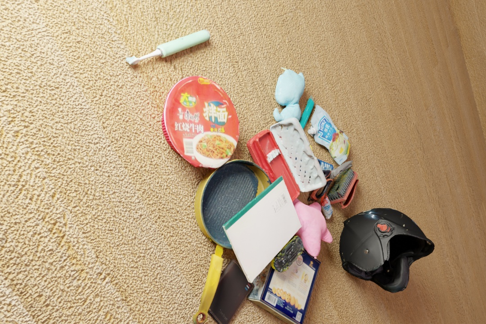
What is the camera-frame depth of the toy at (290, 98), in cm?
113.7
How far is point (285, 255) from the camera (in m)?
0.984
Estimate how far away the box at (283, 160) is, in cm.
103.5
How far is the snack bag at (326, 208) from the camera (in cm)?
122.1
